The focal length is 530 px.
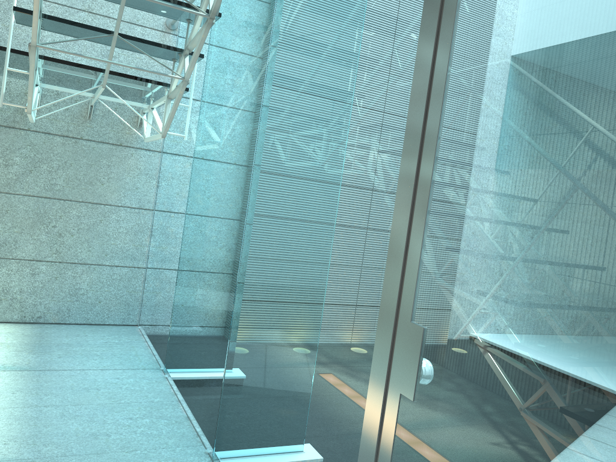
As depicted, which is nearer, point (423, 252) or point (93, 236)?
point (423, 252)

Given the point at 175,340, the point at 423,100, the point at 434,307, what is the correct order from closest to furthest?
the point at 434,307 < the point at 423,100 < the point at 175,340

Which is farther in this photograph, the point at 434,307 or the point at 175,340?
the point at 175,340

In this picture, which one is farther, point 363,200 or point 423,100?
point 363,200

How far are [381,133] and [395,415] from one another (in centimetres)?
61

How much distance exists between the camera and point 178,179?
307cm

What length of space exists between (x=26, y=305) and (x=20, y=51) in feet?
5.45

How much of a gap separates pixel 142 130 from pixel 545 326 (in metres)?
3.26

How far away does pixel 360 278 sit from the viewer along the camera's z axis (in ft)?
4.06

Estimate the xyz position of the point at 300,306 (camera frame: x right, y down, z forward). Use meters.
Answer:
(-0.02, 0.26, 1.50)

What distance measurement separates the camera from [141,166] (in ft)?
11.9

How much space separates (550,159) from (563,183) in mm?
47

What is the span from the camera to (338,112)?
1.43 m

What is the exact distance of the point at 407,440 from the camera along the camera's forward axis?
3.34ft

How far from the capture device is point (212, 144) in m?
2.53

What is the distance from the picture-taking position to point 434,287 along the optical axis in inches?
39.4

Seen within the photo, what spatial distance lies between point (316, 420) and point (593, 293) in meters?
0.84

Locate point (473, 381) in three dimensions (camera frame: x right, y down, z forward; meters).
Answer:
(0.28, 0.28, 0.89)

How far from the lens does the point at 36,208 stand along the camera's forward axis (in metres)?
3.36

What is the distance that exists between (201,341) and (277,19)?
1354mm

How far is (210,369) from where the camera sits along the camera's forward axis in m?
2.15

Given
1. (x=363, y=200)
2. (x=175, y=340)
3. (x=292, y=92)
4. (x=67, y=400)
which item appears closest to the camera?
(x=363, y=200)

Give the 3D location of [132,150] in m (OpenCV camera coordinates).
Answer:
(-1.18, -0.42, 3.58)
